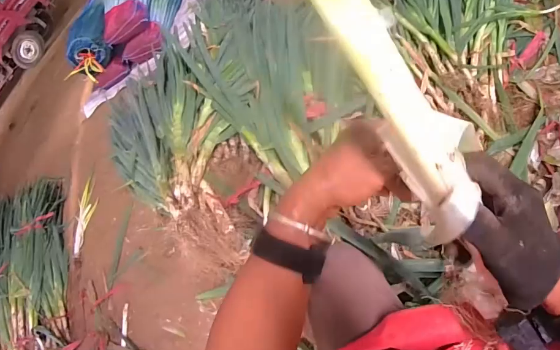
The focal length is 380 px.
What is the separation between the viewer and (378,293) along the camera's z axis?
19.37 inches

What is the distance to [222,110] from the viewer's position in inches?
43.32

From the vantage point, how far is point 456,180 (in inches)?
9.32

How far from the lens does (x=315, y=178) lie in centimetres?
31.1

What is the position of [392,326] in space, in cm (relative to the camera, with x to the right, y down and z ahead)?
(12.3, 17.8, 39.9)

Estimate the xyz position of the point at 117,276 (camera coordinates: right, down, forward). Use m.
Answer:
(-0.675, 0.410, 1.394)

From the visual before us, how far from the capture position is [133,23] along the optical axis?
182.2cm

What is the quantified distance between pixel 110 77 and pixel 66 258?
107.1 centimetres

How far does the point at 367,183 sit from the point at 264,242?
3.98 inches

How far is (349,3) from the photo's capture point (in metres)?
0.198

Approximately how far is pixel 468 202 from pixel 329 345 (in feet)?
1.086

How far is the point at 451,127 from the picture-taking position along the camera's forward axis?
0.737 ft

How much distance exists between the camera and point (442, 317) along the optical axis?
373 mm

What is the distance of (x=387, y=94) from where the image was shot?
0.732ft

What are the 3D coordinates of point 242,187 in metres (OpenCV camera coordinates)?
(-0.106, 0.036, 1.054)
